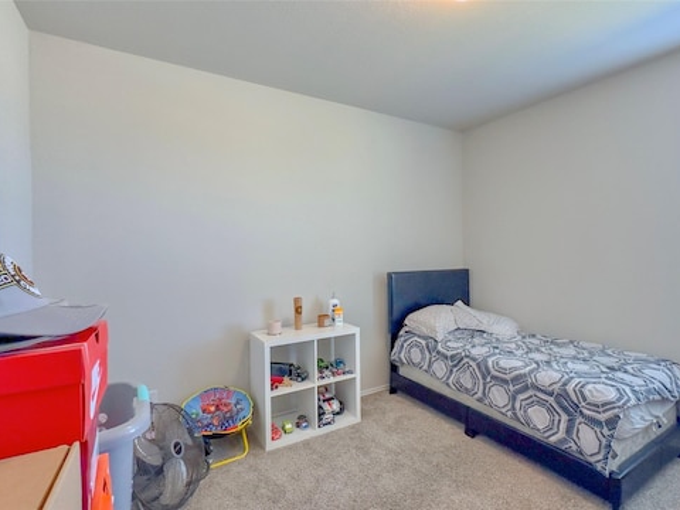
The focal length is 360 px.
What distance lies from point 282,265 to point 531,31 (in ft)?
7.21

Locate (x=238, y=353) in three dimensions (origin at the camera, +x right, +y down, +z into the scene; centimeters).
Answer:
(-69, 70, 266)

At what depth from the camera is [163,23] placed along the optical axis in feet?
6.70

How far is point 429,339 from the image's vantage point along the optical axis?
2775mm

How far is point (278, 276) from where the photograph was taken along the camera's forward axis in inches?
111

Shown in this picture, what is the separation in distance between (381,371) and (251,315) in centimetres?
128

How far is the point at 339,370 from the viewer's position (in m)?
2.73

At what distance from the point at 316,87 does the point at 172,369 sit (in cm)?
219

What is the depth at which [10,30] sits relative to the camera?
1901 millimetres

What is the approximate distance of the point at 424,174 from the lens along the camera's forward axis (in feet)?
11.3

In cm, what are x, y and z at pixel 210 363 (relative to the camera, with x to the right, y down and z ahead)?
(-86, 74, 259)

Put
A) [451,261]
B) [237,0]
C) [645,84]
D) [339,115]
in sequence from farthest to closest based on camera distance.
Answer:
[451,261]
[339,115]
[645,84]
[237,0]

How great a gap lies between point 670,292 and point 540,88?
66.6 inches

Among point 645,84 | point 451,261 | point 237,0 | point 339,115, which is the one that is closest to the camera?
point 237,0

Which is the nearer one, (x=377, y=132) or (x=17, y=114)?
(x=17, y=114)

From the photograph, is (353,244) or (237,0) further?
(353,244)

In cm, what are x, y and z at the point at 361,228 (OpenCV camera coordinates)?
(21, -23, 314)

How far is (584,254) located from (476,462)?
5.53 feet

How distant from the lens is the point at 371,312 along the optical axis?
3.18 meters

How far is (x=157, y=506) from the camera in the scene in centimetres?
179

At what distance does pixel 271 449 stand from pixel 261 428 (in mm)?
145

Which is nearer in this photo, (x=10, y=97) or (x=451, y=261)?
(x=10, y=97)

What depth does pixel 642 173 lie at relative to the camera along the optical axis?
220cm
